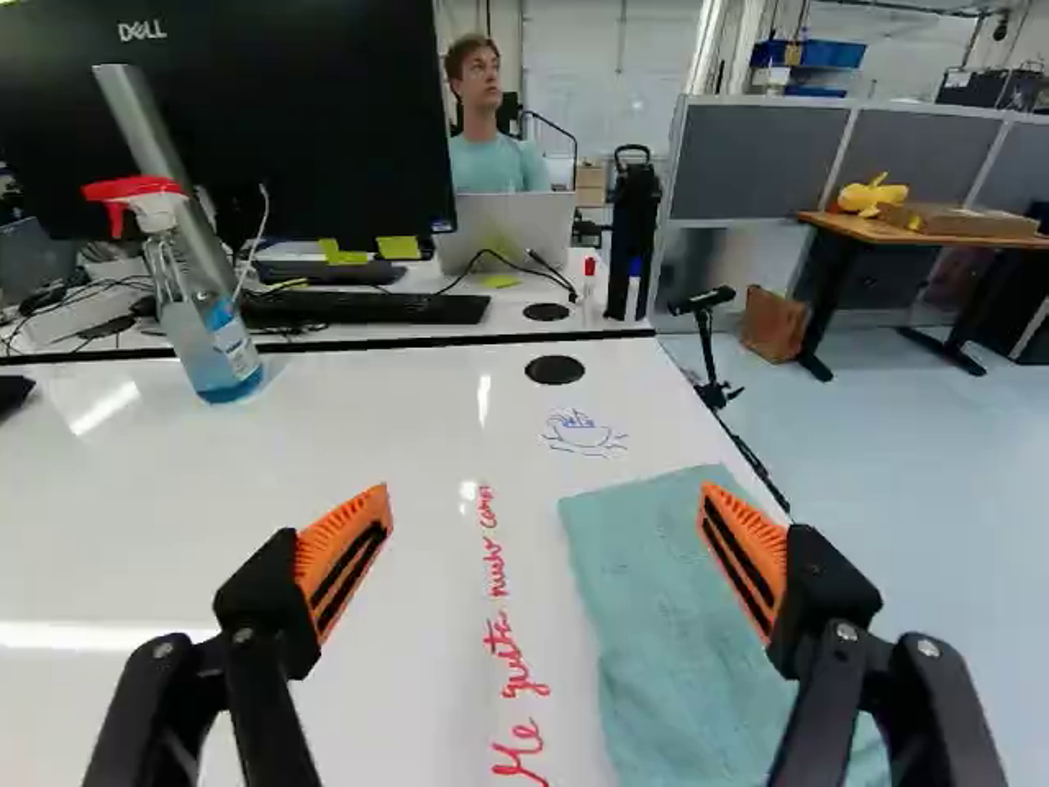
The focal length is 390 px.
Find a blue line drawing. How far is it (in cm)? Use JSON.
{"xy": [574, 433], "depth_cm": 46.7}
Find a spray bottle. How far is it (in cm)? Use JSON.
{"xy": [202, 323], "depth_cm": 46.7}
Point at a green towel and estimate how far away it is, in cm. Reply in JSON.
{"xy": [694, 696], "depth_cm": 23.4}
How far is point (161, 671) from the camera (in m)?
0.09
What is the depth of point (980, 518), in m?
1.28
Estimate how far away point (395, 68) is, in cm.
51.5
